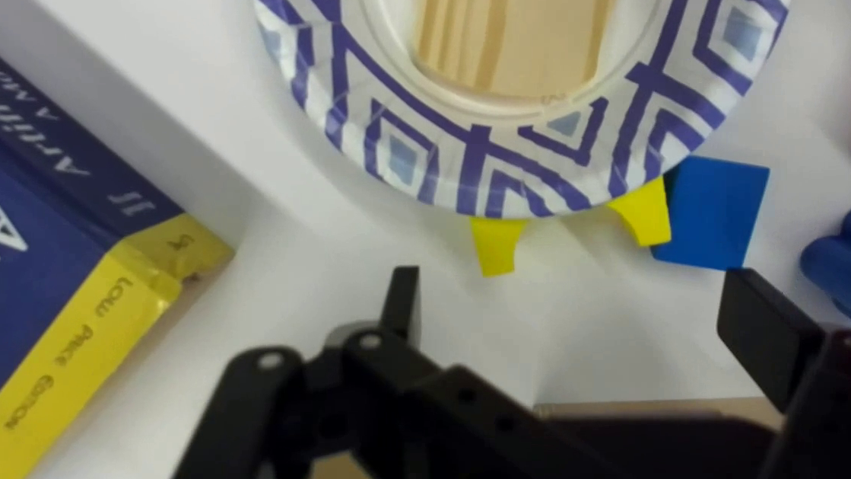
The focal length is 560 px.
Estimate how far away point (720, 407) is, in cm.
21.9
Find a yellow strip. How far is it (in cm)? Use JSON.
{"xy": [125, 294], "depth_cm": 16.9}
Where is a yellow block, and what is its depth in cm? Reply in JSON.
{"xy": [639, 206], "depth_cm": 17.0}
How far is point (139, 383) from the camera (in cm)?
23.1
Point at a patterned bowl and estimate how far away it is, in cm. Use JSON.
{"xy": [497, 161], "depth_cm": 17.3}
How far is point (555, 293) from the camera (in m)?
0.212
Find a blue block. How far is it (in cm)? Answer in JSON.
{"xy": [717, 187], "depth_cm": 18.0}
